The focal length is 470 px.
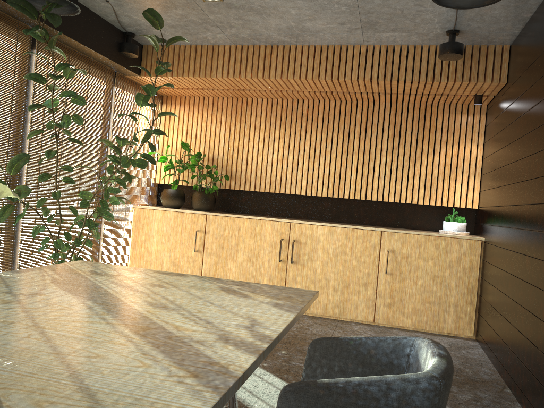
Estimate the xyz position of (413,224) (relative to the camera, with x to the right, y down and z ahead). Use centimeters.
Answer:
(205, 30, 684)

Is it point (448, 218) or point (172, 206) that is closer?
point (448, 218)

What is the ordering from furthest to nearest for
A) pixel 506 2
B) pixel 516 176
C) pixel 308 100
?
pixel 308 100 → pixel 516 176 → pixel 506 2

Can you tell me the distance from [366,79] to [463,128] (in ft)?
5.75

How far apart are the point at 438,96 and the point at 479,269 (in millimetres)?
2291

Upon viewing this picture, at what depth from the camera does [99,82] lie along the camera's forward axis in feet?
19.7

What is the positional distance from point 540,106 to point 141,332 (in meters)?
3.78

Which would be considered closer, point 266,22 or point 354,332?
point 266,22

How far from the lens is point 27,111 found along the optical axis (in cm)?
493

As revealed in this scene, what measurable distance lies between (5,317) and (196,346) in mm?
814

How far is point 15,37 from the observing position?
4.67 meters

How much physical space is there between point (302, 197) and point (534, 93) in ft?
12.1

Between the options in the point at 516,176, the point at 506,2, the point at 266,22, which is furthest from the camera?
the point at 266,22

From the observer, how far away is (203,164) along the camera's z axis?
24.5 feet

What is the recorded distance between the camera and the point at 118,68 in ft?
20.3

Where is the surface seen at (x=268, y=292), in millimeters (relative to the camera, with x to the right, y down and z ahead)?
(-24, 547, 2894)

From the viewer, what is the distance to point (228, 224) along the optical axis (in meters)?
6.68

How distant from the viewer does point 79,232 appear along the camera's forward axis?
5541 millimetres

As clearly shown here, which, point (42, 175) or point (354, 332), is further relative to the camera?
point (354, 332)

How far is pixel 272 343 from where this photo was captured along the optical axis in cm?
189

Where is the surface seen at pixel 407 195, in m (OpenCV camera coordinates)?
(1.92, -0.12, 6.67)

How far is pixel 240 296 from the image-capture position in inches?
107

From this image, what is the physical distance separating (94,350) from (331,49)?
199 inches
